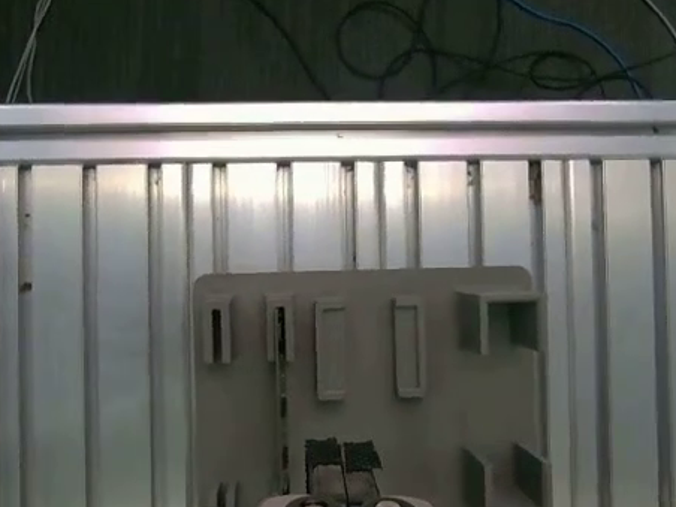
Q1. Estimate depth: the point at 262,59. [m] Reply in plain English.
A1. The camera is separated from the point at 262,59 by 1.189 meters.

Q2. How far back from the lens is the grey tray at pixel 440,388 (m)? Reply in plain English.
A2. The grey tray at pixel 440,388 lies at roughly 0.367 meters from the camera.

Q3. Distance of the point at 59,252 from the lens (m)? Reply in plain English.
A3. The point at 59,252 has a depth from the camera of 0.354 meters.

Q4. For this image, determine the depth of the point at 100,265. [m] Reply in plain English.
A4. The estimated depth of the point at 100,265 from the camera is 0.356 meters.

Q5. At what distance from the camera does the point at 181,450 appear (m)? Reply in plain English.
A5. From the lens, the point at 181,450 is about 0.359 meters away.

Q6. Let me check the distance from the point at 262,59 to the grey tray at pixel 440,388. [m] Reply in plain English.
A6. The distance of the point at 262,59 from the grey tray at pixel 440,388 is about 0.975 meters.

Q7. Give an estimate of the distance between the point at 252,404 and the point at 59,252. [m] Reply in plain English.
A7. Between the point at 252,404 and the point at 59,252, the distance is 0.151 meters.

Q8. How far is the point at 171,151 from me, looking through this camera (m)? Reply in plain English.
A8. The z-distance from the camera to the point at 171,151 is 0.360 meters.

